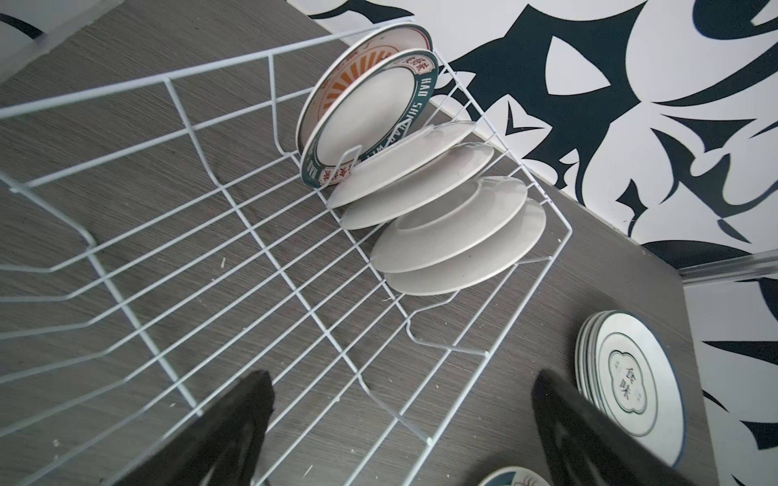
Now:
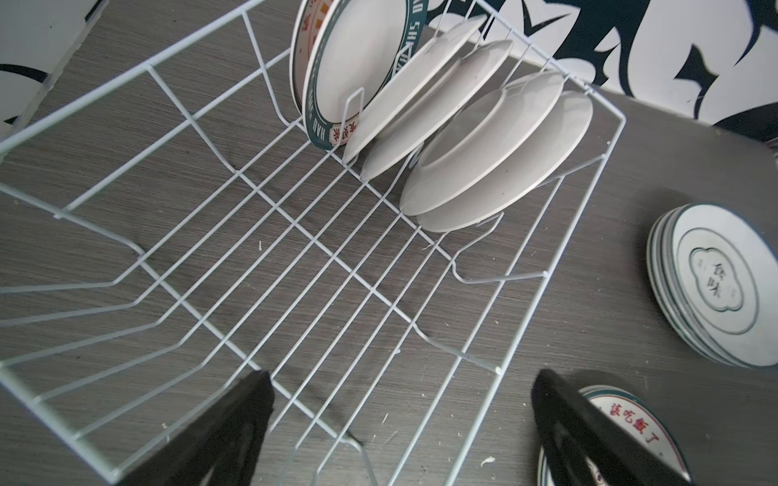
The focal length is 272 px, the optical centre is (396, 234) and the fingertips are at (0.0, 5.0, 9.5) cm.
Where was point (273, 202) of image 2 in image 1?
[249, 224]
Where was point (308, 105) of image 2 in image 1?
[309, 149]
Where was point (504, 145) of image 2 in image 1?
[474, 233]
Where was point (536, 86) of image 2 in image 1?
[506, 189]
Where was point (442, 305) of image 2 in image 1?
[390, 360]
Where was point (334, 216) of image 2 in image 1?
[306, 250]
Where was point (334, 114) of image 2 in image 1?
[329, 158]
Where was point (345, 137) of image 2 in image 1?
[334, 179]
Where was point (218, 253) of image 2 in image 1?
[177, 261]
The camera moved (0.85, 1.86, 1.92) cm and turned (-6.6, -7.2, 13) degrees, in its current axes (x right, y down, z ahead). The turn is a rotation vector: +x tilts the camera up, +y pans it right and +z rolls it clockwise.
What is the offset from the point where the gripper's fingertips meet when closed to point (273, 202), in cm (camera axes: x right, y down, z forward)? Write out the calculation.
Match in image 1: (249, 224)
Lens distortion: small, but non-square pixels can throw off triangulation
Depth by eye ≈ 29.2 cm
Right of the camera ≈ -13.2 cm
Down from the camera ≈ -3.2 cm
Offset = (right, down, depth) - fingertips = (-13.2, -3.2, 29.2) - (0.0, 5.0, 9.5) = (-13.2, -8.2, 19.7) cm
Would the fingertips close on that exact spot? no
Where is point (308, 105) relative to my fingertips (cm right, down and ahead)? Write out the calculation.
Match in image 1: (309, 149)
Lens distortion: small
Without the rotation = (309, 149) rotated by (6.6, 7.2, -13) degrees = (322, 136)
Parallax in y = 136 - 105 = 31 px
Pixels from centre = 136 - 234 = -98 px
Depth = (focal length * move down - pixels from centre * move ahead) / parallax = (272 * 1.86 - (-98) * 1.92) / 31 = (505.92 - (-188.16)) / 31 = 694.08 / 31 = 22.4 cm
Right of the camera ≈ -7.3 cm
Down from the camera ≈ -10.0 cm
Offset = (right, down, depth) - fingertips = (-7.3, -10.0, 22.4) - (0.0, 5.0, 9.5) = (-7.3, -15.0, 12.9) cm
Would the fingertips close on that exact spot? no
